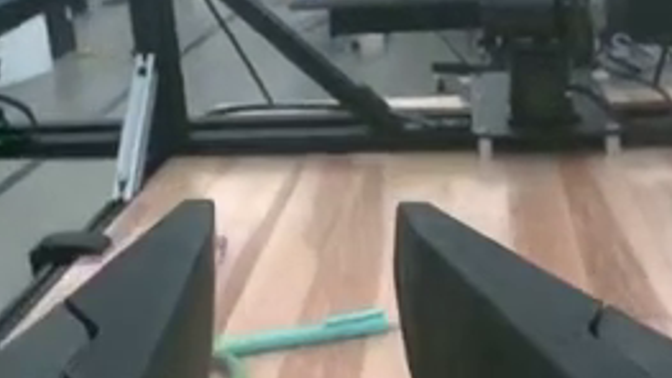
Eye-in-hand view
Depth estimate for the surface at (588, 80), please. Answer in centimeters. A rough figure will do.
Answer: 79 cm
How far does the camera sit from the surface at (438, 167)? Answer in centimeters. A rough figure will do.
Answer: 76 cm
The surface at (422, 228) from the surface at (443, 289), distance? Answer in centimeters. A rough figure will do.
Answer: 1 cm
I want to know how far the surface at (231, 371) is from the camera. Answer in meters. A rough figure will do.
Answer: 0.48 m
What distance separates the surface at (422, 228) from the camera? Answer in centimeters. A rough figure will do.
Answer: 10 cm
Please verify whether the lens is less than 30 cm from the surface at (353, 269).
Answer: no
